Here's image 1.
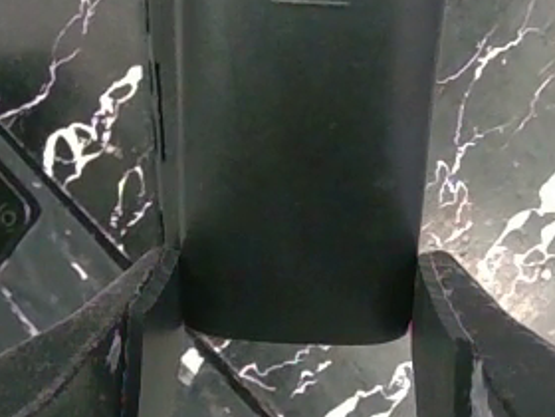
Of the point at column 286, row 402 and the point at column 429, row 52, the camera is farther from the point at column 286, row 402.
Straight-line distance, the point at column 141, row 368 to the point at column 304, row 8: 5.3 cm.
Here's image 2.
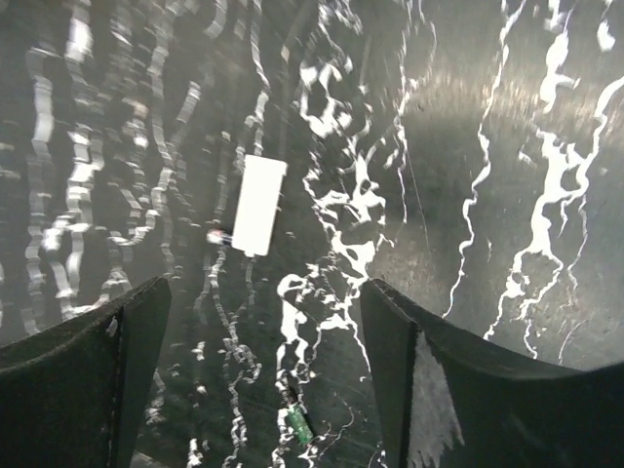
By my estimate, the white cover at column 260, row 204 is 27.5 cm from the camera.
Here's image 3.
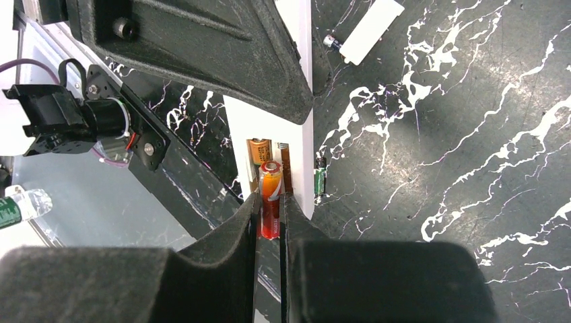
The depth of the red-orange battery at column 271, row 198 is 14.1 cm.
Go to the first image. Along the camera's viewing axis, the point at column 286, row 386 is 43.5 cm out.
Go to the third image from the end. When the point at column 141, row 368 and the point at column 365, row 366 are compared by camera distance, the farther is the point at column 365, row 366.
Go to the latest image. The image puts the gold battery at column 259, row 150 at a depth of 13.5 cm.
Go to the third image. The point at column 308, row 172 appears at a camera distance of 14.1 cm.
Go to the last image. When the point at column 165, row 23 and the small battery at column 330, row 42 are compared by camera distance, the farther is the small battery at column 330, row 42.
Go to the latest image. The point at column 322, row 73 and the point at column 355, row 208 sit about 15.2 cm from each other.
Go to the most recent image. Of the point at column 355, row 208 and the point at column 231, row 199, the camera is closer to the point at column 355, row 208.
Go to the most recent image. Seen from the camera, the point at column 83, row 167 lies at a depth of 57.5 cm.
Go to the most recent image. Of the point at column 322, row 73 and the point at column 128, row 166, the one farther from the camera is the point at column 128, row 166.
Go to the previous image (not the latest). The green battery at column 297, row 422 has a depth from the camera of 30.7 cm.
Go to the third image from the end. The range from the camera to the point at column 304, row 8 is 11.8 cm.
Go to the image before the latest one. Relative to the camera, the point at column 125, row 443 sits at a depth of 10.8 cm.
